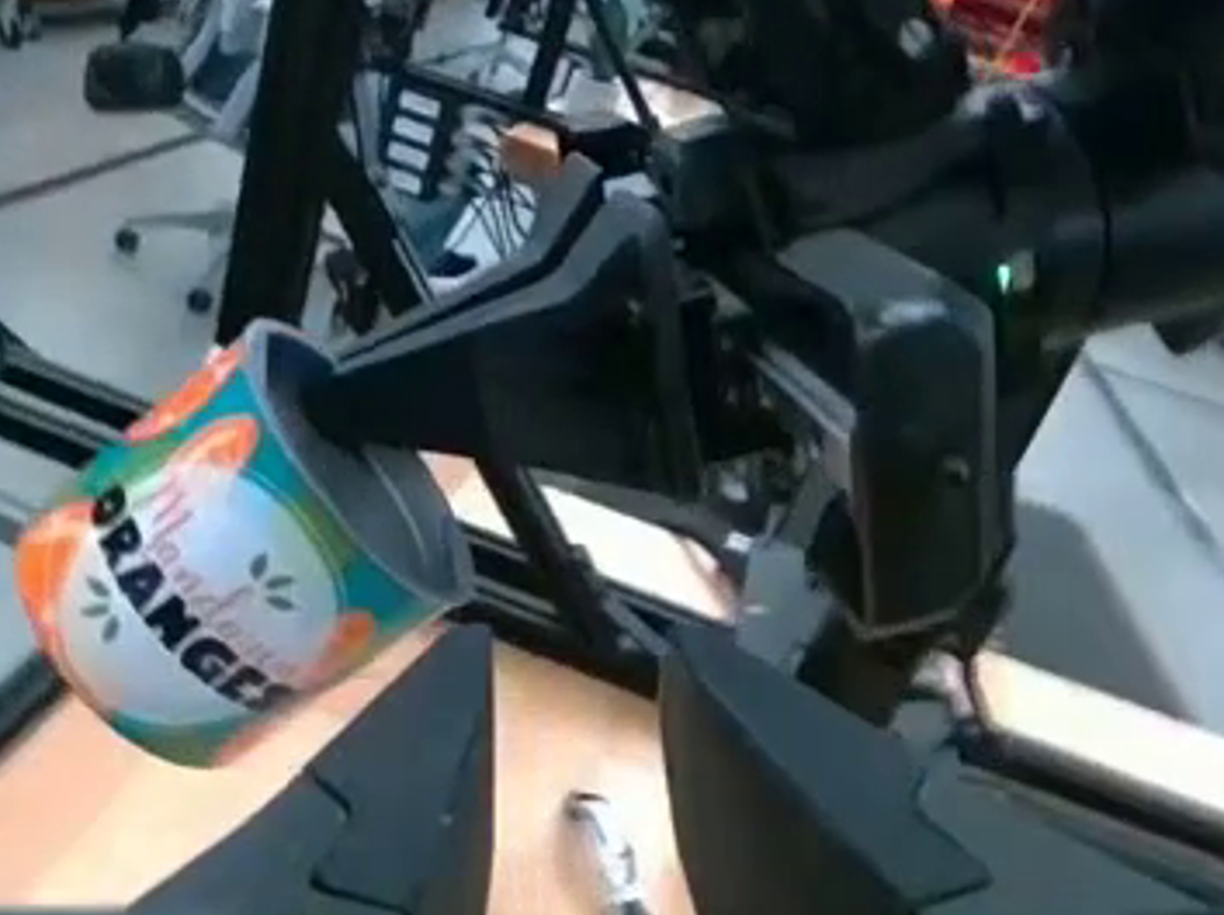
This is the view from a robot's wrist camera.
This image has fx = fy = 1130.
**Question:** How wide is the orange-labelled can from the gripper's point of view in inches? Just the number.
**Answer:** 2.9

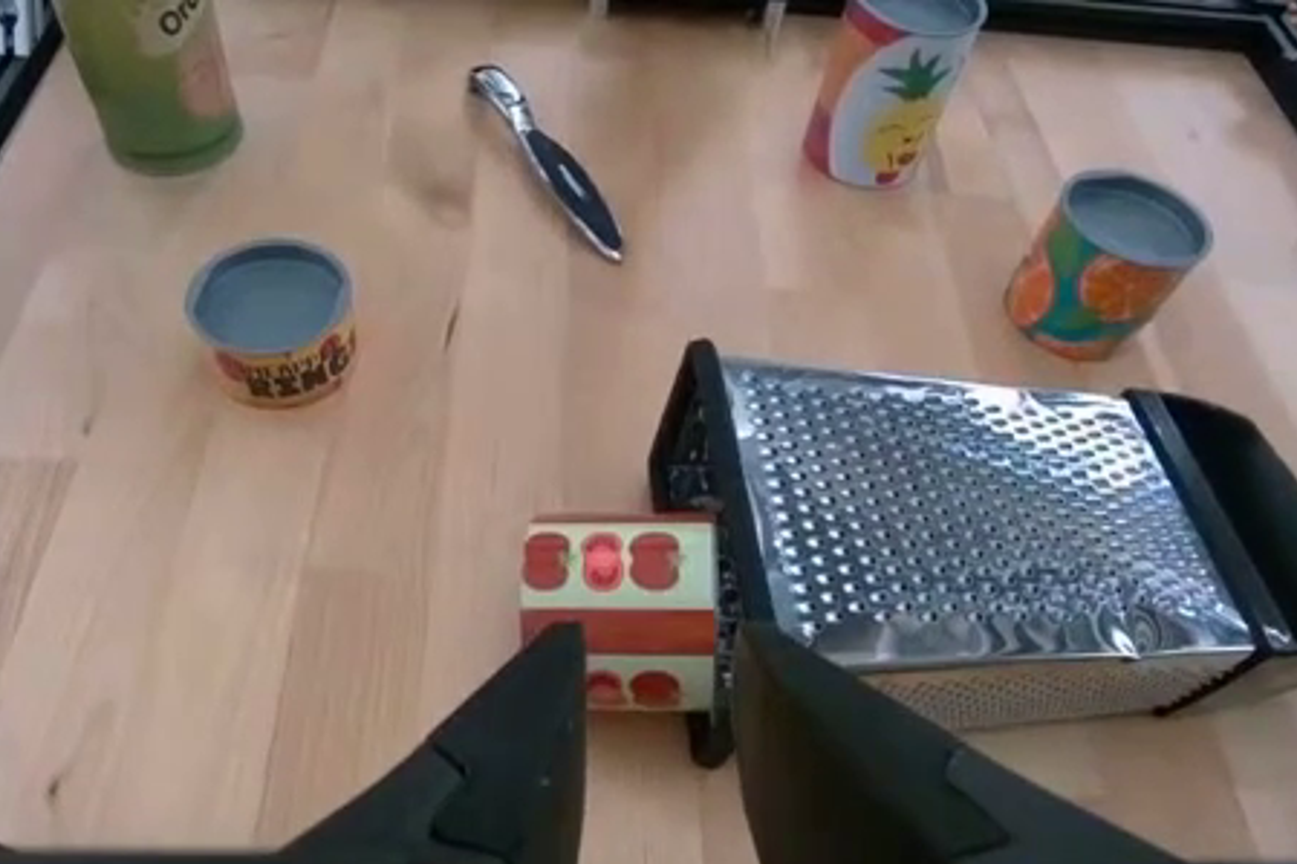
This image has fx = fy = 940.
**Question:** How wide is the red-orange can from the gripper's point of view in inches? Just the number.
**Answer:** 2.2

